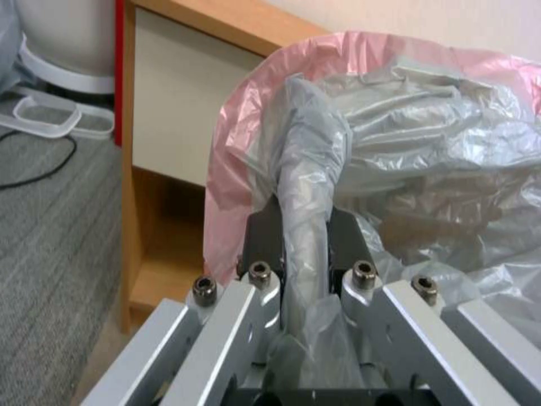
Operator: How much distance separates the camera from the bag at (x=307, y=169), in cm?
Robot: roughly 10.7 centimeters
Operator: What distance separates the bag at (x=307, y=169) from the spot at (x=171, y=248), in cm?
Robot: roughly 51.7 centimeters
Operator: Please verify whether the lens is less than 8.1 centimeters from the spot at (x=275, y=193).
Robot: nope
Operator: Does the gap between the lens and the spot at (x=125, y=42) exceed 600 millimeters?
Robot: nope
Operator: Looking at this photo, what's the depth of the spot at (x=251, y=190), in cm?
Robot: roughly 13.3 centimeters
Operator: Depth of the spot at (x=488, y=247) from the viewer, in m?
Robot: roughly 0.156 meters
